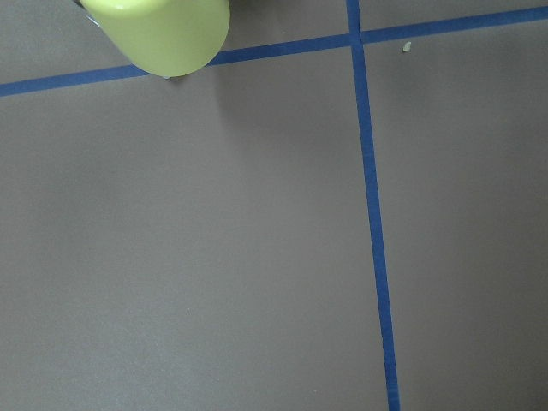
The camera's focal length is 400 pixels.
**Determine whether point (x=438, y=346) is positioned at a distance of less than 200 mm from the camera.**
no

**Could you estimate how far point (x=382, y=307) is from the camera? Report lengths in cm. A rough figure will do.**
Maybe 34 cm.

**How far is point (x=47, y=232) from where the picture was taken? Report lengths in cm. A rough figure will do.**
Around 35 cm.

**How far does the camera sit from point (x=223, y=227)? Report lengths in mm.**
About 342 mm.

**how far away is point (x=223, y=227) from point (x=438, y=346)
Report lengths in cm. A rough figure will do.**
Straight line: 21 cm.

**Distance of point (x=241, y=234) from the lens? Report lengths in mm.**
Somewhere near 342 mm.

